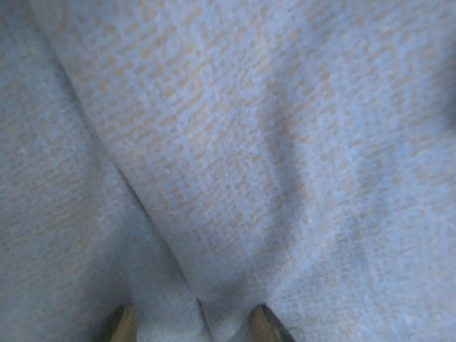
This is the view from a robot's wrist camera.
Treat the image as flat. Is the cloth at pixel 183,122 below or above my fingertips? Above
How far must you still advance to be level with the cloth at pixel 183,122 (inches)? 0.2 inches
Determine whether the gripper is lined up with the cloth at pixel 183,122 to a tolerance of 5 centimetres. No
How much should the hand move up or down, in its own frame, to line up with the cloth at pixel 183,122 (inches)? Up: 2.6 inches
